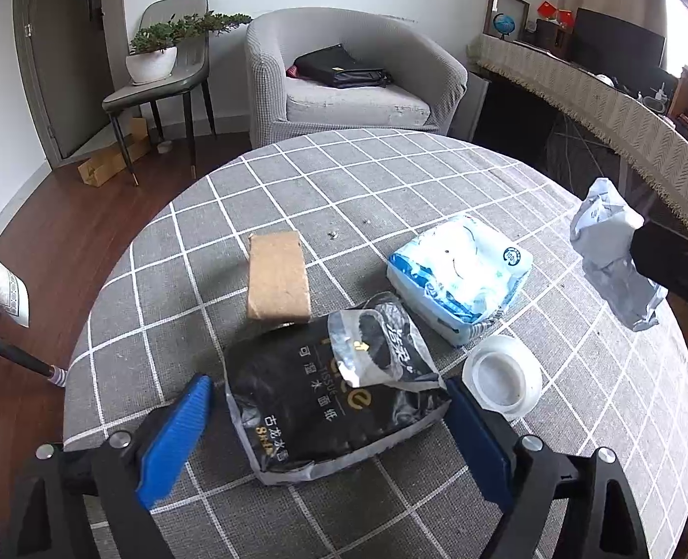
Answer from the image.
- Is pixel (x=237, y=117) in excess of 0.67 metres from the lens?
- yep
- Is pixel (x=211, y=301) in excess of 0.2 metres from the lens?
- nope
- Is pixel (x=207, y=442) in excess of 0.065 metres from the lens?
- yep
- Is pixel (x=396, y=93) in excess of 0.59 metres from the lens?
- yep
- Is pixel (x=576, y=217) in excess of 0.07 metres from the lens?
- yep
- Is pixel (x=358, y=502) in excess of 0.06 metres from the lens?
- yep
